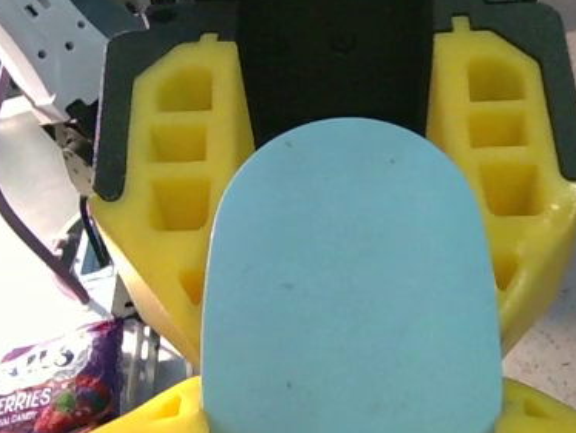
- distance from the surface at [13, 50] to the surface at [160, 111]?
- Around 0.318 m, point to point.
- From the camera's viewpoint, is the surface at [13, 50] closer in than the surface at [160, 111]? Return a boolean.
- false
- Is the surface at [277, 364] nearer the camera than the surface at [19, 70] is? Return a boolean.
- true
- Find the distance between the surface at [97, 304] and the camera.
- The surface at [97, 304] sits about 0.496 m away.
- Does the surface at [322, 87] or the surface at [13, 402] sit farther from the camera?
- It would be the surface at [13, 402].
- distance the surface at [277, 364] and the surface at [322, 87]
- ~0.090 m
